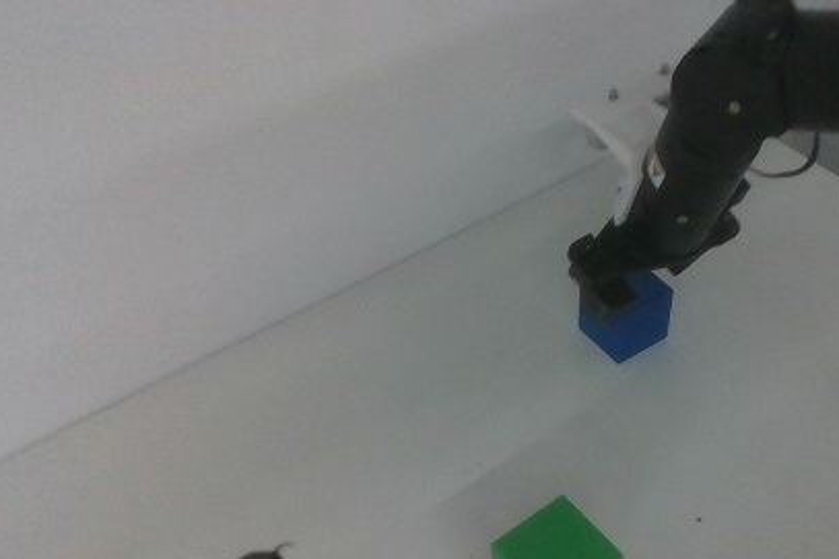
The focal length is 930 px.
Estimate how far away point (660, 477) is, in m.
0.648
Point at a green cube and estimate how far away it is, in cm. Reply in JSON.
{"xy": [555, 555], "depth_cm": 47.8}
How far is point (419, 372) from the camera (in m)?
0.727
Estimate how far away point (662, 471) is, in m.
0.652
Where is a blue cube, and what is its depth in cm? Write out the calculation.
Location: (627, 331)
Opposite edges: (583, 331), (670, 305)
Span in the image = sqrt((670 - 583)^2 + (331 - 305)^2) = 91 px
Physical span ≈ 7.0 cm
Depth = focal length * physical span / span in the image = 930 * 7.0 / 91 = 71.5 cm
